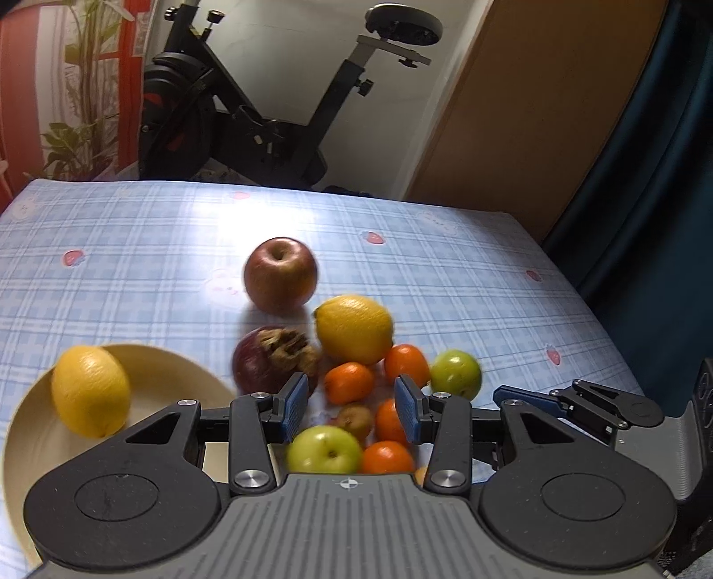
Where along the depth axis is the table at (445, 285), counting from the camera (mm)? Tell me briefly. 375mm, roughly.
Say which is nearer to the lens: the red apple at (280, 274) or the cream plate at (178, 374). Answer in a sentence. That would be the cream plate.
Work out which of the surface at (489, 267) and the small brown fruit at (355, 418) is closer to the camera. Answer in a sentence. The small brown fruit at (355, 418) is the nearer one.
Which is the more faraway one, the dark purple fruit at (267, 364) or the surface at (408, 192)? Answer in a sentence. The more distant is the surface at (408, 192).
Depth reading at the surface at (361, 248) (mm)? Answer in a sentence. It's about 378mm away.
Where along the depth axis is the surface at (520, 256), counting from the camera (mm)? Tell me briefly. Estimated at 490mm.
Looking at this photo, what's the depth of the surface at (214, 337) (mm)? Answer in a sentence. It's about 247mm away.
